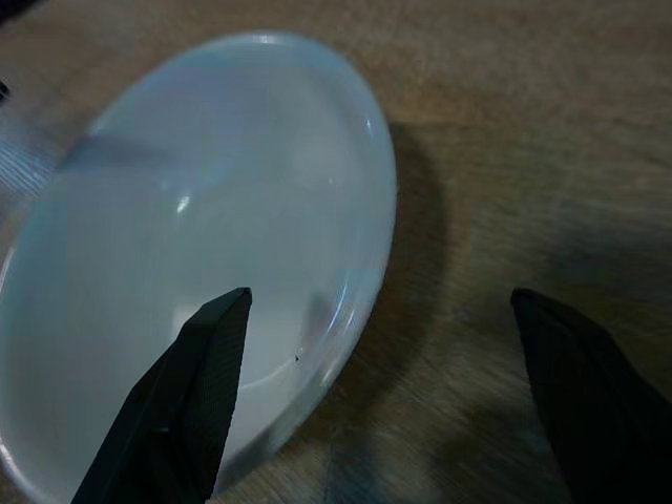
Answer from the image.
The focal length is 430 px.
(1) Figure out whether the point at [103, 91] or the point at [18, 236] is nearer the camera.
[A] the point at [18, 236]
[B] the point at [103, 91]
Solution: A
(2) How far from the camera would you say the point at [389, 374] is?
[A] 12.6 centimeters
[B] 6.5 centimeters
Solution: A
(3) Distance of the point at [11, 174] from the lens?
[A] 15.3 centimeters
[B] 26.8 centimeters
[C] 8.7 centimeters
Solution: B
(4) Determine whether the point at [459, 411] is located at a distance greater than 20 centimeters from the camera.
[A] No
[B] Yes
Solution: A
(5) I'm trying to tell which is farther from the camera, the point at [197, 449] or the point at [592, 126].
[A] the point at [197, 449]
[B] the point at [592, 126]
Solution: B
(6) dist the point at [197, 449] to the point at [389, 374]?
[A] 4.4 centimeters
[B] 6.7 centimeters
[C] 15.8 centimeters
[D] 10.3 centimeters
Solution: B
